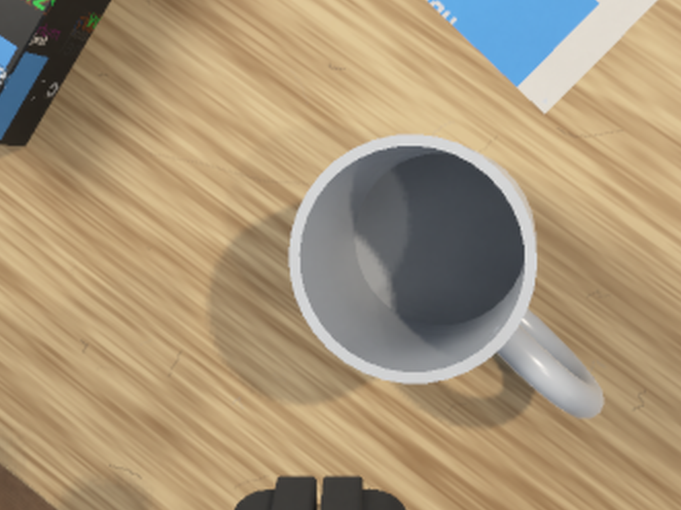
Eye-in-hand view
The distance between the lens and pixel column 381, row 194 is 0.32 metres.
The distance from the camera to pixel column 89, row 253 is 0.35 metres.
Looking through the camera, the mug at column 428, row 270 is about 0.32 metres away.
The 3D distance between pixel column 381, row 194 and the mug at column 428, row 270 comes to 0.03 metres.
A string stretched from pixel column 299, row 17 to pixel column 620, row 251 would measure 0.14 metres.
